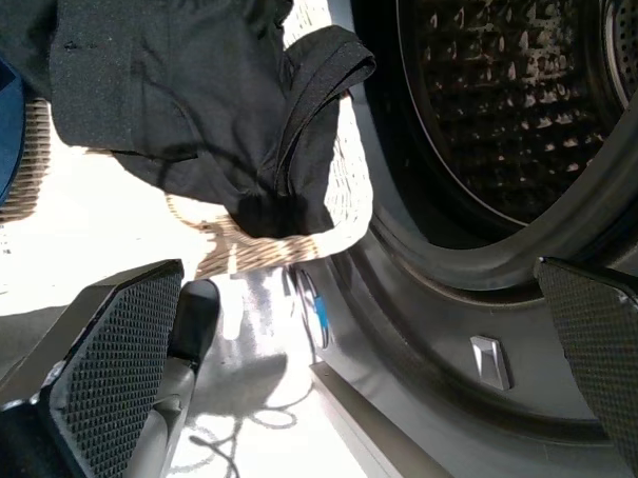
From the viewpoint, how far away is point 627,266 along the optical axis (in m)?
0.124

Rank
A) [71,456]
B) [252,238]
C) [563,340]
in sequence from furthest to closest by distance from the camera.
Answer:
[252,238]
[563,340]
[71,456]

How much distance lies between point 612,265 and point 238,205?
23.1 centimetres

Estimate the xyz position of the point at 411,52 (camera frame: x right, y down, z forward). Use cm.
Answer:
(7.6, -15.3, 33.3)

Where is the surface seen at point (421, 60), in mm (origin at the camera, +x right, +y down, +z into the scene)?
(83, -145, 331)

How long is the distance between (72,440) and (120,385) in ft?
0.050

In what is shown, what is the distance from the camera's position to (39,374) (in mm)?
62

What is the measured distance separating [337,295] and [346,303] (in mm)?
23

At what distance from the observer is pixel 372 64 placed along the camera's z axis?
282 millimetres

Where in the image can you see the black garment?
(178, 87)

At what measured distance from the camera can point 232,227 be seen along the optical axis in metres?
0.313

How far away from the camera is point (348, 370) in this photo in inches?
16.75

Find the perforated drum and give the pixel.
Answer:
[494,96]

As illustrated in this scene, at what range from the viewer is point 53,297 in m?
0.238

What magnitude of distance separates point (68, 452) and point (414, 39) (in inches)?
13.69

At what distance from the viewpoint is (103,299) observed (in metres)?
0.078

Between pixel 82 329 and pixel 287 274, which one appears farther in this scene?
pixel 287 274

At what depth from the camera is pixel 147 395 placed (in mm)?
89

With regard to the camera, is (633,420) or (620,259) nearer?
(633,420)
